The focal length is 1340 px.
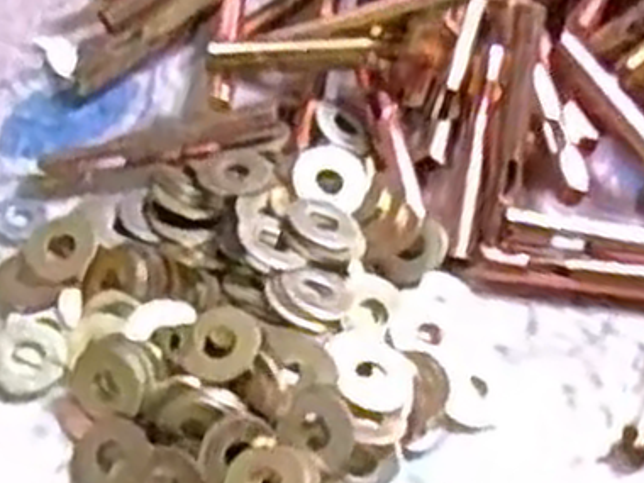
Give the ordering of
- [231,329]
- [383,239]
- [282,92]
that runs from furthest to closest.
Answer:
[282,92]
[383,239]
[231,329]

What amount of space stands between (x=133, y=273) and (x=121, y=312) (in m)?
0.015

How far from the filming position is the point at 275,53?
1.548 feet

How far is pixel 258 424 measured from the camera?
15.51 inches

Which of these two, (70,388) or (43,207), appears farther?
(43,207)

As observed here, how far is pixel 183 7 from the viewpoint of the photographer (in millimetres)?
496

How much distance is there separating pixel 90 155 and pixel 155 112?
35mm

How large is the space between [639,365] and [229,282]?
0.136m

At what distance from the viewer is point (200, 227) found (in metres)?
0.446

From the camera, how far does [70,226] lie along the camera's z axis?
0.446 meters

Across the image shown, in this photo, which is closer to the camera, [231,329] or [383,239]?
[231,329]

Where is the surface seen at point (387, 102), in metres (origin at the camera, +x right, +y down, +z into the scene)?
(0.023, -0.050, 0.480)

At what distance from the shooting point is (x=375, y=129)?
1.571 ft

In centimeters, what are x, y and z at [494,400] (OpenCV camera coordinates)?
(5.4, 5.0, 42.7)

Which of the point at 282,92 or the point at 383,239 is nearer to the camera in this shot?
the point at 383,239

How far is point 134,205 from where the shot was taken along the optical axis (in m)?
0.451

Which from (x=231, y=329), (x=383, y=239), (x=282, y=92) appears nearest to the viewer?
(x=231, y=329)

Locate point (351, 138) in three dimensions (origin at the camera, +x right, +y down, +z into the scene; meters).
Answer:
(0.010, -0.037, 0.479)

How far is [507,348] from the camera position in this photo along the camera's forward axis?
0.438 metres

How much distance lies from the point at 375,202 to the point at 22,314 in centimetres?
12.2

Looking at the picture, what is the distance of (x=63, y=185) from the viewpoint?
0.457 metres

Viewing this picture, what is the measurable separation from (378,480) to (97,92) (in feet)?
0.595

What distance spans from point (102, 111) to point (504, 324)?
6.37 inches
